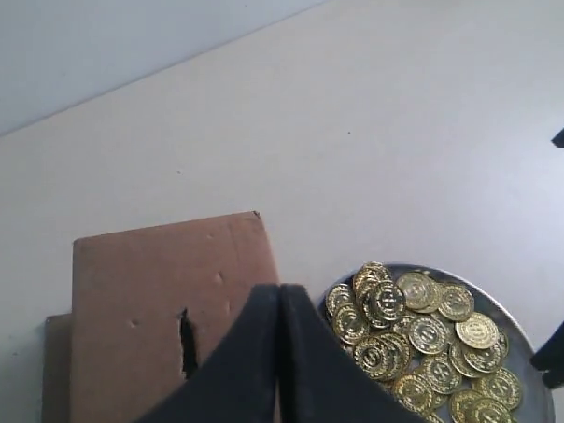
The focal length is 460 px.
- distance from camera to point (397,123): 56.2 cm
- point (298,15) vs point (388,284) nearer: point (388,284)
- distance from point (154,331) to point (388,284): 21.7 cm
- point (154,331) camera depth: 29.1 cm
